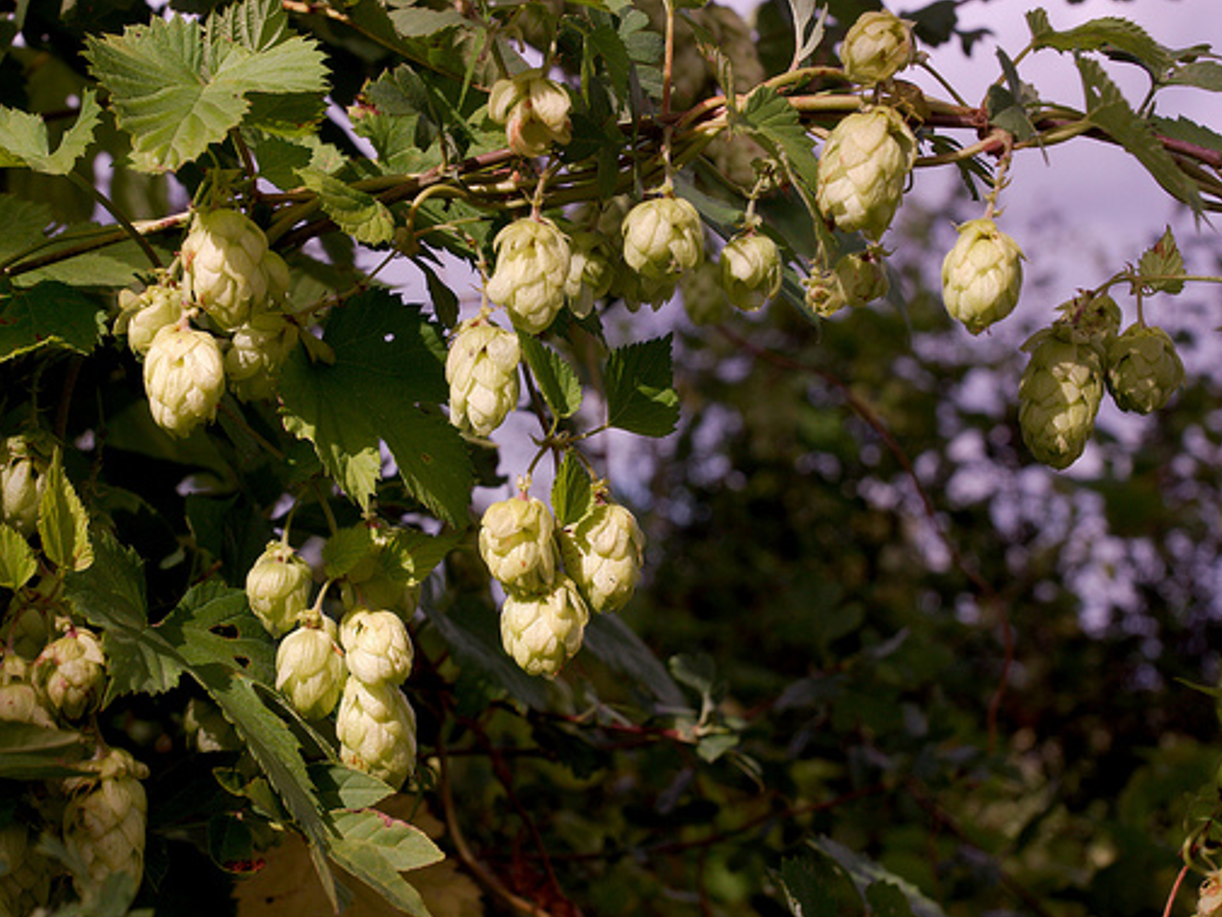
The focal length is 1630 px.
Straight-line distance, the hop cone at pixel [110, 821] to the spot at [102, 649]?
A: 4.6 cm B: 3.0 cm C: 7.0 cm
A
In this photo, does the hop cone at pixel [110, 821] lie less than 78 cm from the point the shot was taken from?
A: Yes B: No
A
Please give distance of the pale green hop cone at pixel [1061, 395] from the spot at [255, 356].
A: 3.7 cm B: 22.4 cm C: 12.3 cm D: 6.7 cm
B
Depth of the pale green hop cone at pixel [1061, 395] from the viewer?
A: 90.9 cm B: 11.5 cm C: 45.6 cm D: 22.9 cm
C
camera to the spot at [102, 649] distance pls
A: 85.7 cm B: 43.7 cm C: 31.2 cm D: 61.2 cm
B
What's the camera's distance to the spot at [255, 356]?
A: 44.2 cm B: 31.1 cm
A
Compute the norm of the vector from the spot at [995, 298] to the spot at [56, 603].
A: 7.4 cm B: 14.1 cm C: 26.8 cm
C
